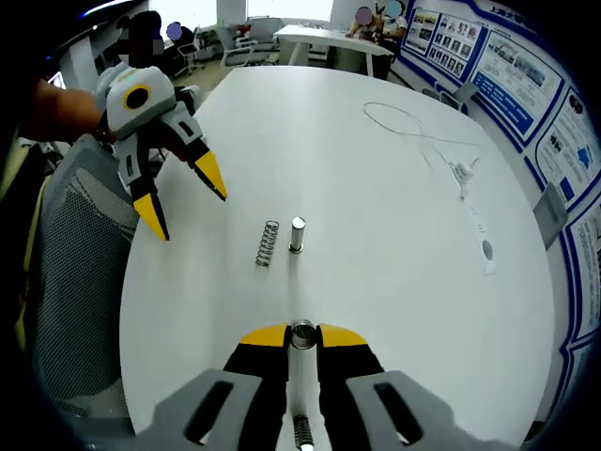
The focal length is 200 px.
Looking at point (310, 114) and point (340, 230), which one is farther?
point (310, 114)

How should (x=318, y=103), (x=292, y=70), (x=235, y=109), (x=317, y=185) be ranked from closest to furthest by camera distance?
(x=317, y=185) → (x=235, y=109) → (x=318, y=103) → (x=292, y=70)

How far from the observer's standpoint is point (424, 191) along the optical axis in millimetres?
292

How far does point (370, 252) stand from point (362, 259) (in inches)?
0.62

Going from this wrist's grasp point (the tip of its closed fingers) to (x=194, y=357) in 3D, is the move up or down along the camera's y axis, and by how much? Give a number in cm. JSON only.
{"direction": "down", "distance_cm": 7.1}

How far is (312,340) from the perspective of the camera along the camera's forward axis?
0.11 metres

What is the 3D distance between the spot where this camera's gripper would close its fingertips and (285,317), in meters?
0.07

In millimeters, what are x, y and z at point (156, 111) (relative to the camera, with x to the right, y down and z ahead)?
(-151, -125, 131)

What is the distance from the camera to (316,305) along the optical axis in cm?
19.9

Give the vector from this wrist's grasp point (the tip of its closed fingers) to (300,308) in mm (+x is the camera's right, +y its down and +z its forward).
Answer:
(-8, 17, 71)

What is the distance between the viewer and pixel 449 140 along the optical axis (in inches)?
15.95

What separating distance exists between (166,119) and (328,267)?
24.3 centimetres

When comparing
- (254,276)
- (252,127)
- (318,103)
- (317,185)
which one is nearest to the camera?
(254,276)

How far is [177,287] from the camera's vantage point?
0.620 ft

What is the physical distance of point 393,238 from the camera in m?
0.24

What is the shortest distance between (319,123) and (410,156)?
0.19 metres

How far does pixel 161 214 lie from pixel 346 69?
275.6cm

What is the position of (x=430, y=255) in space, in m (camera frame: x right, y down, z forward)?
(0.178, 0.031, 0.238)

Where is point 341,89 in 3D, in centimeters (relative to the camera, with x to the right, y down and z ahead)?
(10.3, -40.0, 44.1)

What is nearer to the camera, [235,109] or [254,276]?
[254,276]

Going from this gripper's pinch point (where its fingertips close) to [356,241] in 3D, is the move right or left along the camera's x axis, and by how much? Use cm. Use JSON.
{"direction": "right", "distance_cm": 5.9}

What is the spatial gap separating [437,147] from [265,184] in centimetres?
41.8

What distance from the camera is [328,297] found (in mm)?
204

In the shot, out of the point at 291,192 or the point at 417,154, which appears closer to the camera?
the point at 291,192

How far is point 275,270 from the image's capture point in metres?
0.21

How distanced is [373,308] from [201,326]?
19.0 centimetres

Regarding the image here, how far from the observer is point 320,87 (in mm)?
431
